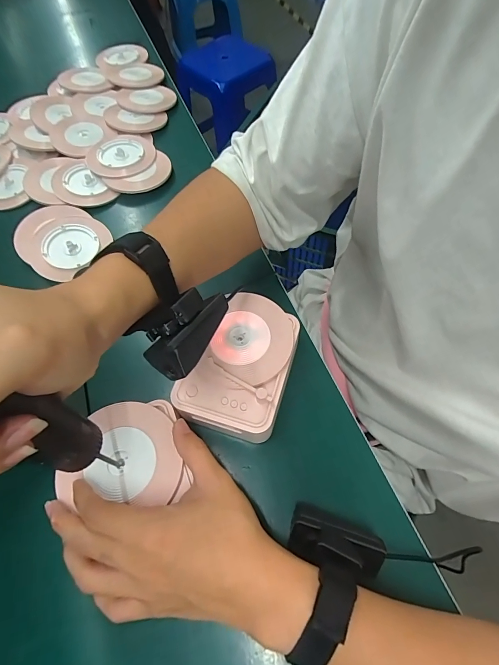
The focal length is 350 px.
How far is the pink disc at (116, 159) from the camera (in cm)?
53.9
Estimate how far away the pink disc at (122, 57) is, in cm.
71.0
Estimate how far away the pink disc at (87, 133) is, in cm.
56.7
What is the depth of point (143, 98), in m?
0.620
